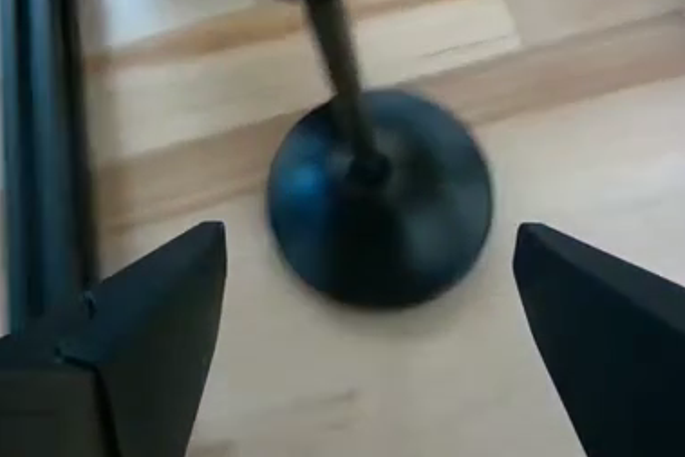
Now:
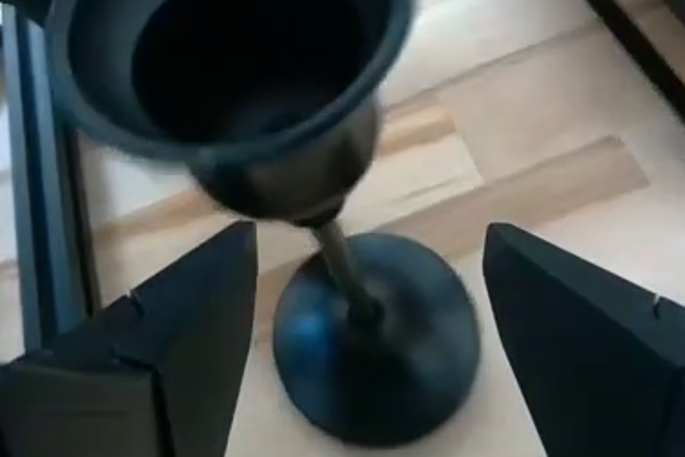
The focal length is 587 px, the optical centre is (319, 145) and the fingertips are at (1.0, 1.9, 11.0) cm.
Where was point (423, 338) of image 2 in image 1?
[429, 202]
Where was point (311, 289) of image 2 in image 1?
[313, 141]
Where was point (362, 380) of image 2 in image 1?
[359, 237]
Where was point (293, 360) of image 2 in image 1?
[288, 214]
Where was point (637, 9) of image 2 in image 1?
out of view
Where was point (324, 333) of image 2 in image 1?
[323, 187]
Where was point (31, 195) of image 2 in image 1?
[18, 23]
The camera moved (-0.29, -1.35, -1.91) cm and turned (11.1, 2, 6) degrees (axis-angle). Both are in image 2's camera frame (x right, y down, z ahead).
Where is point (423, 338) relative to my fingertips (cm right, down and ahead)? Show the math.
Match in image 1: (429, 202)
Lens distortion: small
Without the rotation = (429, 202) rotated by (-11.1, -2, -6) degrees = (423, 308)
Disparity in y = 308 - 338 = -30 px
Pixels from centre = 308 - 145 = 163 px
Depth = (focal length * move down - pixels from centre * move ahead) / disparity = (587 * (-1.35) - 163 * (-1.91)) / (-30) = (-792.45 - (-311.33)) / (-30) = -481.12 / (-30) = 16.0 cm
Right of the camera = (x - centre x) * depth / focal length = (423 - 319) * 16.0 / 587 = 2.8 cm
Down from the camera = (y - centre y) * depth / focal length = (338 - 145) * 16.0 / 587 = 5.3 cm
Offset = (right, down, depth) - fingertips = (2.8, 5.3, 16.0) - (1.0, 1.9, 11.0) = (1.8, 3.4, 5.0) cm
Would the fingertips close on that exact spot? no
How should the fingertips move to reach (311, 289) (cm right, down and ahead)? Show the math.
Match in image 1: (313, 141)
Lens distortion: small
Without the rotation = (313, 141) rotated by (-11.1, -2, -6) degrees = (298, 258)
Disparity in y = 258 - 289 = -31 px
Pixels from centre = 258 - 145 = 113 px
Depth = (focal length * move down - pixels from centre * move ahead) / disparity = (587 * (-1.35) - 113 * (-1.91)) / (-31) = (-792.45 - (-215.83)) / (-31) = -576.62 / (-31) = 18.6 cm
Right of the camera = (x - centre x) * depth / focal length = (311 - 319) * 18.6 / 587 = -0.3 cm
Down from the camera = (y - centre y) * depth / focal length = (289 - 145) * 18.6 / 587 = 4.6 cm
Offset = (right, down, depth) - fingertips = (-0.3, 4.6, 18.6) - (1.0, 1.9, 11.0) = (-1.3, 2.7, 7.6) cm
Would the fingertips close on that exact spot? no
